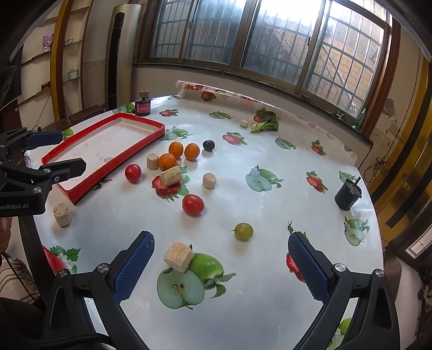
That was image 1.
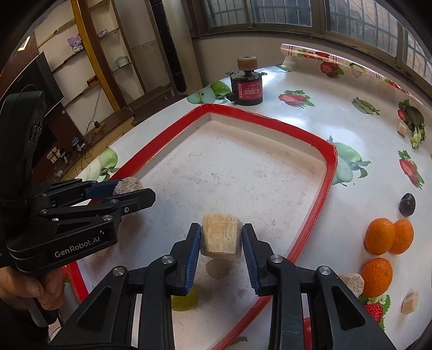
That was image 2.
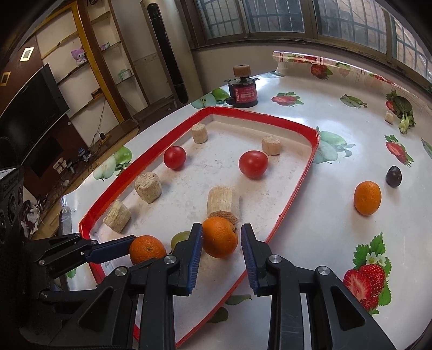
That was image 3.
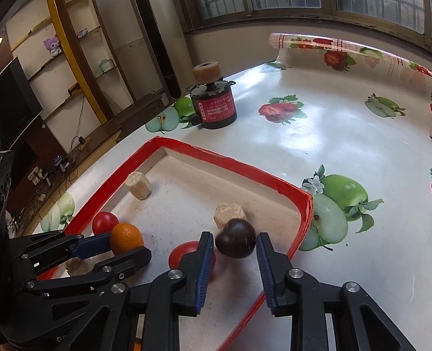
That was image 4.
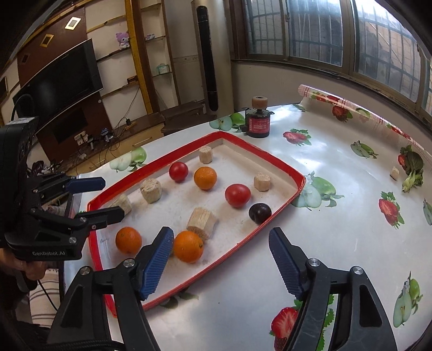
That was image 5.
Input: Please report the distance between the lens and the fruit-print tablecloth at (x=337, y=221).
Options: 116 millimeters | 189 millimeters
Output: 189 millimeters
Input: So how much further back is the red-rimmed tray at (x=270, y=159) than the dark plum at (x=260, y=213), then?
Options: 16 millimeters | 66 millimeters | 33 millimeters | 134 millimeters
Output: 66 millimeters
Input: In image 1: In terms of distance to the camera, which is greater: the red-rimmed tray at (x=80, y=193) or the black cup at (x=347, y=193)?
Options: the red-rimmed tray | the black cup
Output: the black cup
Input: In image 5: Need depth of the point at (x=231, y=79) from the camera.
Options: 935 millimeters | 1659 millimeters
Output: 1659 millimeters
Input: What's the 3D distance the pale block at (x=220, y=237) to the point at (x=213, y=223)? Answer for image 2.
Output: 11 millimeters.
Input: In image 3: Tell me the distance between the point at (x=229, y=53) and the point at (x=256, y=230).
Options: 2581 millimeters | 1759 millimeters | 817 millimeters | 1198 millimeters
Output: 1759 millimeters
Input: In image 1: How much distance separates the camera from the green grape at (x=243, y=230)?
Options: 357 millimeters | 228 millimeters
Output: 228 millimeters
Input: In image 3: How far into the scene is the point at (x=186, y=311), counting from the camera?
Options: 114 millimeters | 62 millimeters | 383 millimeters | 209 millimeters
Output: 114 millimeters
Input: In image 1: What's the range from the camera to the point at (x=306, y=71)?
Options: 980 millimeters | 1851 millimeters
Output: 980 millimeters
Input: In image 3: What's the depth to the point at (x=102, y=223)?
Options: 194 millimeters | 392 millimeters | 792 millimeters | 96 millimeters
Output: 194 millimeters
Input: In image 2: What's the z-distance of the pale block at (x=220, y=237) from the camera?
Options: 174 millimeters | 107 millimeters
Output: 107 millimeters
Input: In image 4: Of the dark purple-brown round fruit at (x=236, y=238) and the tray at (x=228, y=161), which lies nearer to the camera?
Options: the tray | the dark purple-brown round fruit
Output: the dark purple-brown round fruit
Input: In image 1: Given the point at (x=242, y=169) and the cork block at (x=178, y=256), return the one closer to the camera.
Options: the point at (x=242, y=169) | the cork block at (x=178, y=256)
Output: the cork block at (x=178, y=256)
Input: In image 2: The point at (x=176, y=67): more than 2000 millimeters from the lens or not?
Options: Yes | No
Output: No
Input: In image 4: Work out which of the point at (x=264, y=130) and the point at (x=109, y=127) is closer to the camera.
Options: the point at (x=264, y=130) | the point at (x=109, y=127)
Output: the point at (x=264, y=130)
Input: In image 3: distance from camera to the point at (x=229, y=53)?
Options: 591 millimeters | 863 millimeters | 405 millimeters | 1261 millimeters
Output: 1261 millimeters
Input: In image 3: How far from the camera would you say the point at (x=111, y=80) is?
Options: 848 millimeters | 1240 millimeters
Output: 1240 millimeters
